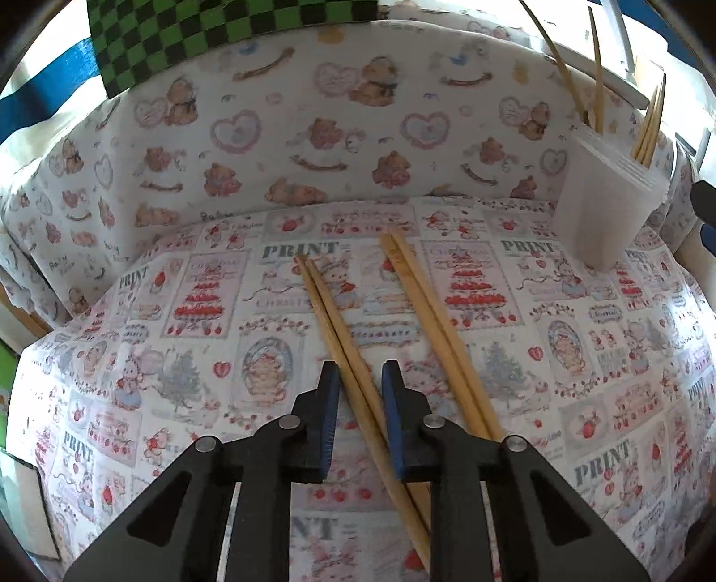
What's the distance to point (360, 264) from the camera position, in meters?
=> The camera is 0.175 meters from point (360, 264).
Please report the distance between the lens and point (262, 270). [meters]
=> About 0.175 meters.
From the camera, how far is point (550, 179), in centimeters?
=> Its depth is about 19.5 centimeters.
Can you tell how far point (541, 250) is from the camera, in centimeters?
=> Depth: 18.0 centimeters.
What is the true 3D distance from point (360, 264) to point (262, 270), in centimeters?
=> Around 6.5 centimeters, point to point.
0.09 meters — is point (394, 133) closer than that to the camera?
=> no
